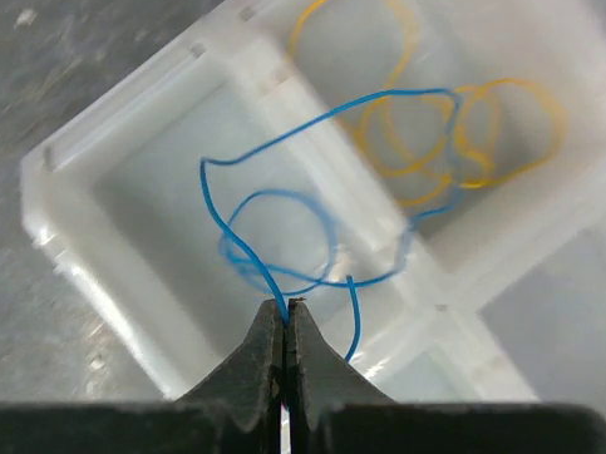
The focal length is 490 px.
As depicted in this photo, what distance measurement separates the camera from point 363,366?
0.708 ft

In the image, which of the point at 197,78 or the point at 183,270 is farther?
the point at 183,270

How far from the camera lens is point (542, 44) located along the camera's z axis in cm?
22.7

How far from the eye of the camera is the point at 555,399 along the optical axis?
0.984 feet

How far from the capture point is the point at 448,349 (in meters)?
0.218

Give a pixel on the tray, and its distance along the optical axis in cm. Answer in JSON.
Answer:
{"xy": [52, 166], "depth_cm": 23.6}

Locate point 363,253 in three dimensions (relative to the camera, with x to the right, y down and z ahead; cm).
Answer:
(2.7, 1.2, 22.2)

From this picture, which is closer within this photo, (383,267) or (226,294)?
(383,267)

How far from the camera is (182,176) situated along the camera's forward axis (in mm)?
282

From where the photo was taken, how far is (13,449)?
0.031 m

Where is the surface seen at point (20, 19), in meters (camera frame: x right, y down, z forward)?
(-0.160, -0.117, 0.278)

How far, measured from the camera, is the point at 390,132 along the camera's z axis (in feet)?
0.950

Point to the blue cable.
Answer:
[269,221]

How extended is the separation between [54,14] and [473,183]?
260mm

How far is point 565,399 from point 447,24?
23.6 cm

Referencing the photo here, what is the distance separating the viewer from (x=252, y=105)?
21.5cm

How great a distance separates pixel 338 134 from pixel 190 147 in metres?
0.106

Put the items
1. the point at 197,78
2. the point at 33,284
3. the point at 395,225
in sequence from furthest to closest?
the point at 33,284 → the point at 197,78 → the point at 395,225

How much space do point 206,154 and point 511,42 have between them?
16.8 centimetres
